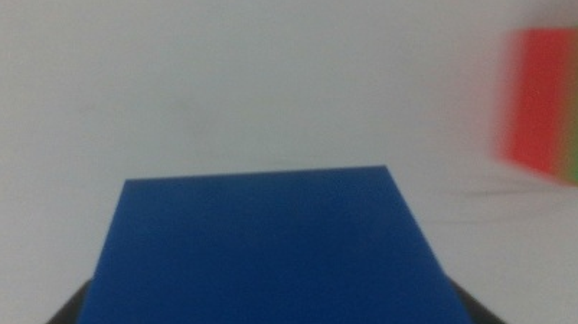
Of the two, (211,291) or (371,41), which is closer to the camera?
(211,291)

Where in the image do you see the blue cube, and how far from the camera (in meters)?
[271, 290], 0.097 meters

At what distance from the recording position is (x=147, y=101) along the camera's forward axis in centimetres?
22.4

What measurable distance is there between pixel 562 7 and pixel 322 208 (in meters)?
0.163

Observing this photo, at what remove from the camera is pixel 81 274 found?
234 mm

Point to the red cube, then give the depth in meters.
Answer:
(541, 100), 0.230 meters

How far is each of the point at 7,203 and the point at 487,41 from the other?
0.180 m

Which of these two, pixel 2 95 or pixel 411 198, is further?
pixel 411 198

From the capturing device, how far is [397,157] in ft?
0.808

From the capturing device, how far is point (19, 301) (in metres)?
0.232

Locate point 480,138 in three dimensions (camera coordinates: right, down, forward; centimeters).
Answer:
(7.2, -0.9, 25.0)

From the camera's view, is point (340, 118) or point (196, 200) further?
point (340, 118)

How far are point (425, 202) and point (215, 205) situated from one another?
5.75 inches

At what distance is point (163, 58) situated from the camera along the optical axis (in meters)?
0.222

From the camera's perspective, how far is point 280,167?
0.239 m

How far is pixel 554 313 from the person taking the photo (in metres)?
0.273

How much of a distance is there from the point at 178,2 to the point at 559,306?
0.193 meters

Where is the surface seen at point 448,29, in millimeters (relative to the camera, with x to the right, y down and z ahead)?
(57, -48, 238)

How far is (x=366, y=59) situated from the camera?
0.235 metres
